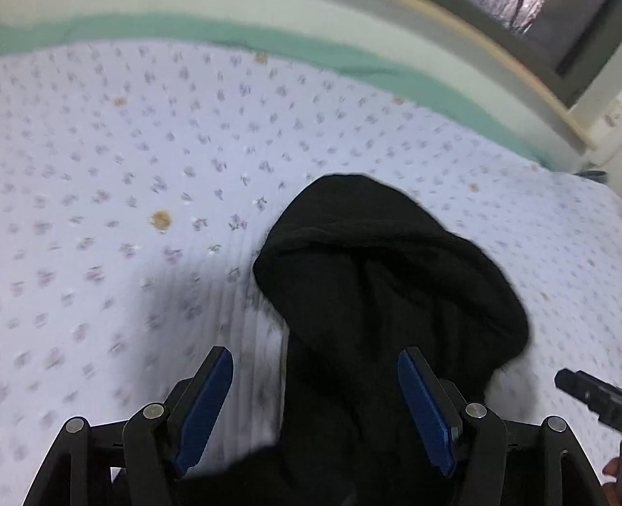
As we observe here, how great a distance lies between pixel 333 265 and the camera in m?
0.219

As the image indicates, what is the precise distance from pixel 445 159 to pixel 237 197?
34.8cm

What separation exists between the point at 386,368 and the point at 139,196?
254 mm

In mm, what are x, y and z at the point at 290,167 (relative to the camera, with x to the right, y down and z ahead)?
(-22, -93, 312)

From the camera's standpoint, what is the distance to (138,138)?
25.4 cm

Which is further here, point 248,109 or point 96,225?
point 248,109

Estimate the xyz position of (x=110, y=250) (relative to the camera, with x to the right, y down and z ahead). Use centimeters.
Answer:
(-16.3, -0.5, 20.1)

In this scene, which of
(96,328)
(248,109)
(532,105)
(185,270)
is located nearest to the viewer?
(96,328)

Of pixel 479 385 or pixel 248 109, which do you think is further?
pixel 248 109

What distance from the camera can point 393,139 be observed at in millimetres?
406

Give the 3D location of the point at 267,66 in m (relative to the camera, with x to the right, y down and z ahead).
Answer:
(-0.065, -0.270, 0.365)

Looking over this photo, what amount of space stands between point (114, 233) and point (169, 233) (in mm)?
50

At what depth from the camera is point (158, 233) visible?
0.225 m

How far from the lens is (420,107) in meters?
0.455

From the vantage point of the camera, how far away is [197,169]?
26.7cm

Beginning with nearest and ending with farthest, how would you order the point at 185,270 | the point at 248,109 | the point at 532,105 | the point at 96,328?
the point at 96,328
the point at 185,270
the point at 248,109
the point at 532,105

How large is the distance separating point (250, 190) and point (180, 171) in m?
0.072

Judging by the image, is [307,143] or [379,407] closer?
[379,407]

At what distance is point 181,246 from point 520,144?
787mm

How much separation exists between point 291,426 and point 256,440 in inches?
1.11

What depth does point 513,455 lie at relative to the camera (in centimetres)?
5.4

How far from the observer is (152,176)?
9.59 inches

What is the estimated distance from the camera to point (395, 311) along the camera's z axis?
22.9 centimetres
